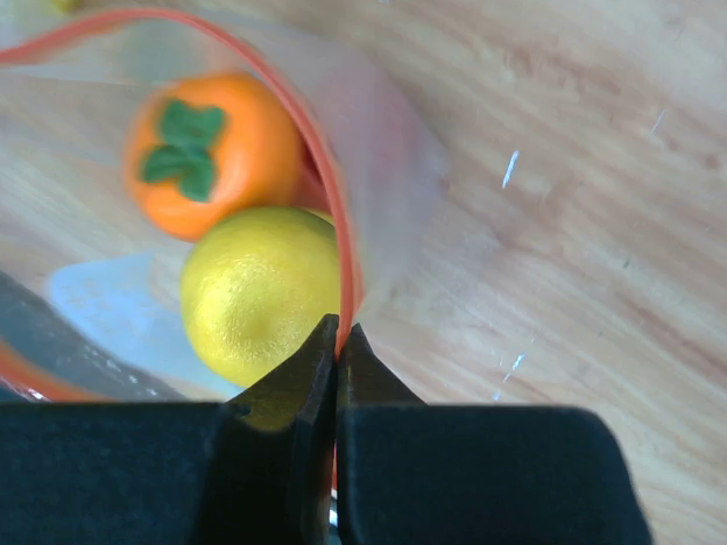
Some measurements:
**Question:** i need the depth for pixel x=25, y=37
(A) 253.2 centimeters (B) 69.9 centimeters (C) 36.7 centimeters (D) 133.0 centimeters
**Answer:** (C) 36.7 centimeters

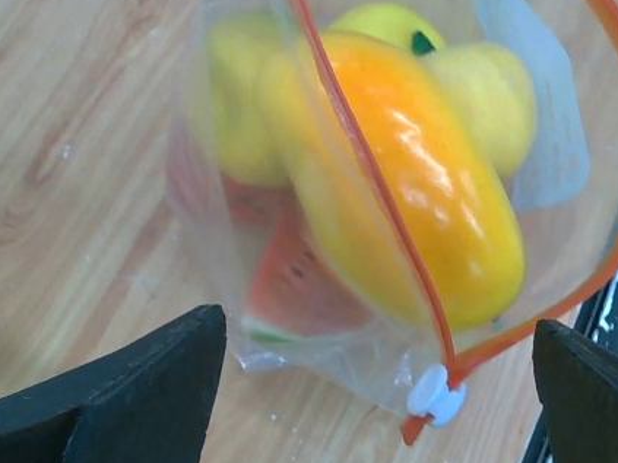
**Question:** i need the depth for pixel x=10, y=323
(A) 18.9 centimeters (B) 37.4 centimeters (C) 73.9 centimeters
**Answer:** (B) 37.4 centimeters

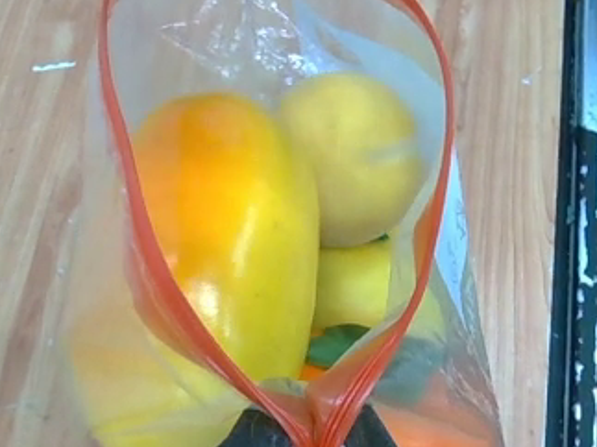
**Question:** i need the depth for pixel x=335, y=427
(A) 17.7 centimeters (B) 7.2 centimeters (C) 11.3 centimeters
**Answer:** (C) 11.3 centimeters

